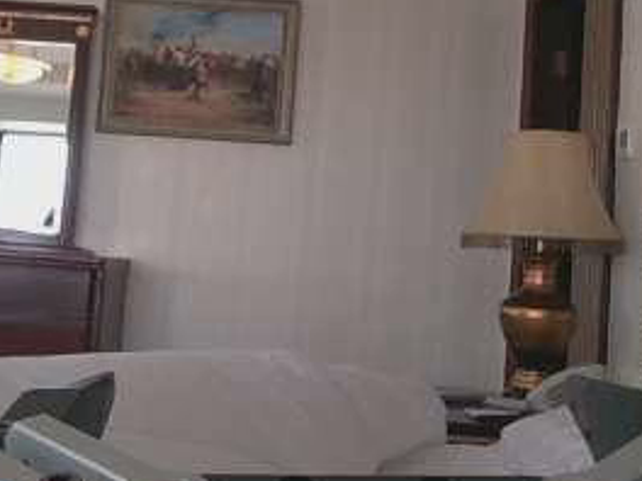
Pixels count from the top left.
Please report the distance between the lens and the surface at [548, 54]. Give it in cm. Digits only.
378.0
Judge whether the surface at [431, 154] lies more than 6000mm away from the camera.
nope
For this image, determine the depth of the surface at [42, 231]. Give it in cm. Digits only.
383.2
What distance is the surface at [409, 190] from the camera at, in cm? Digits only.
391.3
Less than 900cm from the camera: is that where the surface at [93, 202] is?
yep
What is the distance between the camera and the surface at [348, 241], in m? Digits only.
3.903
